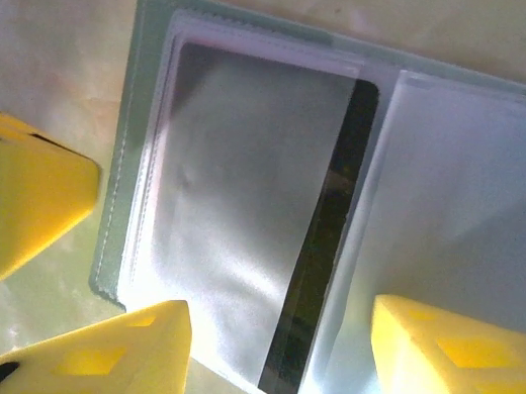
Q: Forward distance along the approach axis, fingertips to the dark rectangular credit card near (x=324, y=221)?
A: About 1.5 centimeters
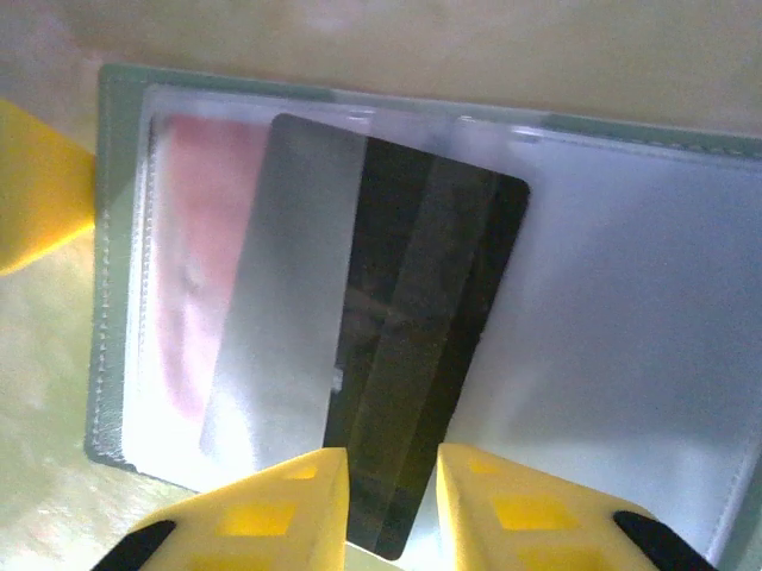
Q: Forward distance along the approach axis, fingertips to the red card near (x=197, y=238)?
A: About 3.8 centimeters
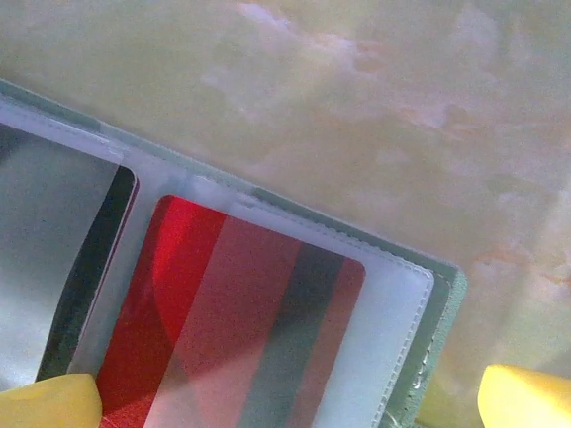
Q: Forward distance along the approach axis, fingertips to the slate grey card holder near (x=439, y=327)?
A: About 1.4 centimeters
